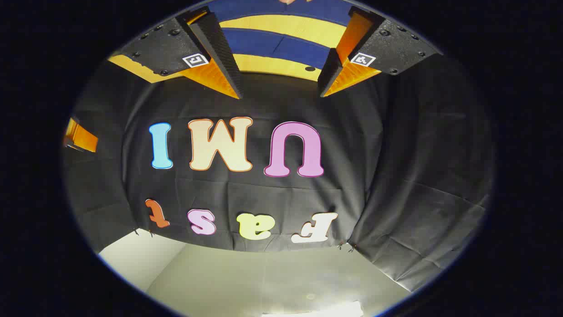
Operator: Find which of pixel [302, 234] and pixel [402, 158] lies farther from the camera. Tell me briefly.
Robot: I think pixel [302, 234].
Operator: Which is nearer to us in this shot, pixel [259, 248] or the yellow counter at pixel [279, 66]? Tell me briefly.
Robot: The yellow counter at pixel [279, 66] is the nearer one.
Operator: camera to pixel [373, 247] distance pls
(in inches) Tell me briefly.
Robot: I'd estimate 28.8 in.
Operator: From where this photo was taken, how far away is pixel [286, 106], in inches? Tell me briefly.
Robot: 27.6 in from the camera.
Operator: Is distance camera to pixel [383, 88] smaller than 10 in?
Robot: No
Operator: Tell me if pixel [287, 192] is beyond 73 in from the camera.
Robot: No
